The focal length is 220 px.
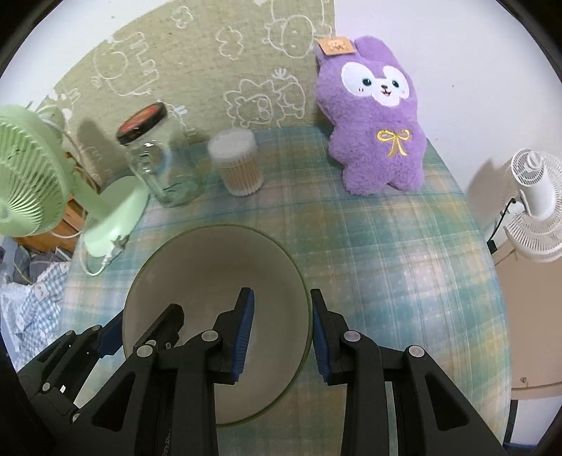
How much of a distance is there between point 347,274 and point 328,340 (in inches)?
5.56

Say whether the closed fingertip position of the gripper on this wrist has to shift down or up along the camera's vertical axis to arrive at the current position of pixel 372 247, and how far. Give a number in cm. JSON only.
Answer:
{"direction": "up", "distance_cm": 2.9}

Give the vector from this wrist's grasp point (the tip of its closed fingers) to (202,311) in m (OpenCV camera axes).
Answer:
(-0.059, 0.017, 0.020)

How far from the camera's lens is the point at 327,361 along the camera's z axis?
0.228ft

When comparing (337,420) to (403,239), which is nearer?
(337,420)

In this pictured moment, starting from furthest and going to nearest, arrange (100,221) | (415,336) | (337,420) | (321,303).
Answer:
1. (100,221)
2. (415,336)
3. (337,420)
4. (321,303)

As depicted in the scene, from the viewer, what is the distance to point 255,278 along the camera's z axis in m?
0.139

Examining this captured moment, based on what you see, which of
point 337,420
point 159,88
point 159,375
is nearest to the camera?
point 159,375

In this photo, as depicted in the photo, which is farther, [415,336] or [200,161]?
[200,161]

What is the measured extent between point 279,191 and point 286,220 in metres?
0.047

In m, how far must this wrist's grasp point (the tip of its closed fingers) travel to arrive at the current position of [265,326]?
0.027

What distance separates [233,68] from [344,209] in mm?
254

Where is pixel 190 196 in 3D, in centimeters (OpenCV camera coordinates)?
(-12.5, -6.2, 28.3)

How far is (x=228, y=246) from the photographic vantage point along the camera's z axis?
0.139 m

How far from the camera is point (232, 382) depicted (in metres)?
0.065

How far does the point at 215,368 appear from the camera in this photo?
6.5cm

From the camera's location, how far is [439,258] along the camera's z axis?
19.8 cm

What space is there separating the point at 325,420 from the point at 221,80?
0.433 meters

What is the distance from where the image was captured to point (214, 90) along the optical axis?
0.261 metres

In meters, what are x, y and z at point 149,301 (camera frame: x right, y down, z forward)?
(-0.092, 0.043, 0.129)

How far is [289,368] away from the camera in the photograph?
0.093m

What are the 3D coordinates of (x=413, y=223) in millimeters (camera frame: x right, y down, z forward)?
(161, -20, 224)

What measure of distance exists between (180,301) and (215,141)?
0.609 feet

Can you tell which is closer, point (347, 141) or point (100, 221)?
point (347, 141)

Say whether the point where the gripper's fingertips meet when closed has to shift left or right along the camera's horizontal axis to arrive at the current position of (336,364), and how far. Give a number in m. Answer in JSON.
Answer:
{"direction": "right", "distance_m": 0.019}

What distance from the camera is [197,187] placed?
0.283 meters
